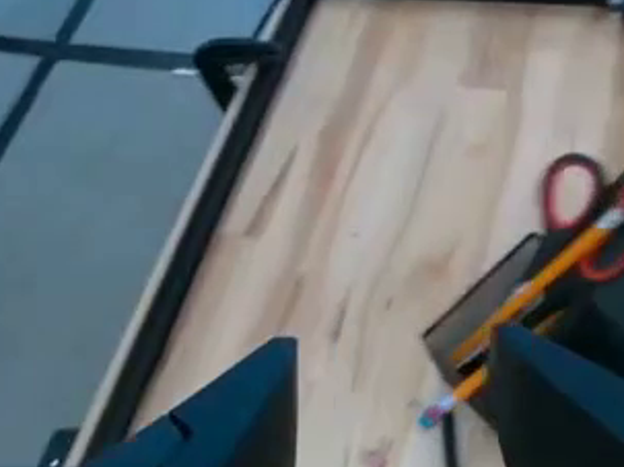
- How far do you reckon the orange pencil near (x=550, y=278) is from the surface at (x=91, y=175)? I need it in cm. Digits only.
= 168.8
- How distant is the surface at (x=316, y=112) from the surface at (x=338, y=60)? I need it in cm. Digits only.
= 6.5
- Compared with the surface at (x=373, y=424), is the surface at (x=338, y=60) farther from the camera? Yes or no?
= yes
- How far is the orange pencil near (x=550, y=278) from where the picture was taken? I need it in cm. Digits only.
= 38.9
